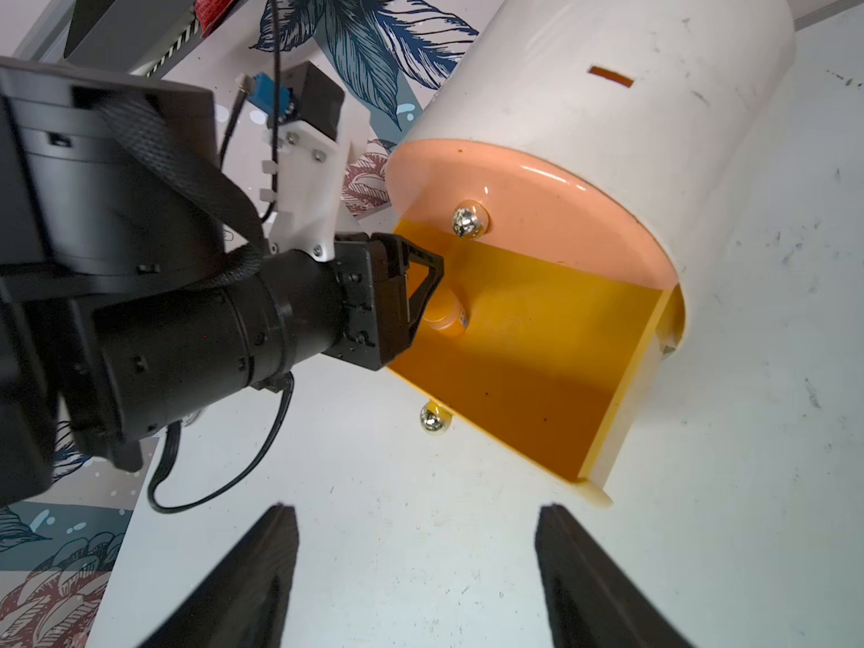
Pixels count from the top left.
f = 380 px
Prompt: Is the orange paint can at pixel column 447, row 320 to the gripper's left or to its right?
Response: Right.

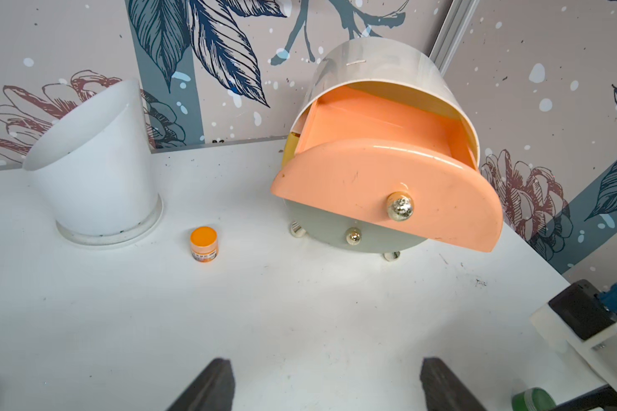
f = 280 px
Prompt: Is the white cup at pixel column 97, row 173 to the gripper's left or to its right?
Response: Left.

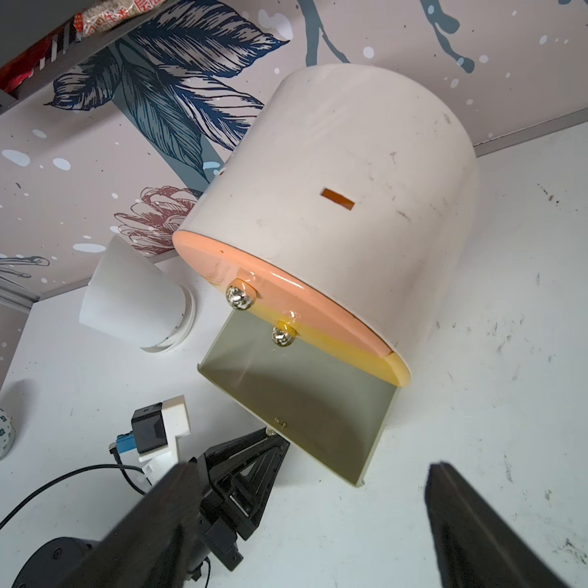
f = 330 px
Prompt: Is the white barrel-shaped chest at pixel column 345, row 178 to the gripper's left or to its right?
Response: Right.

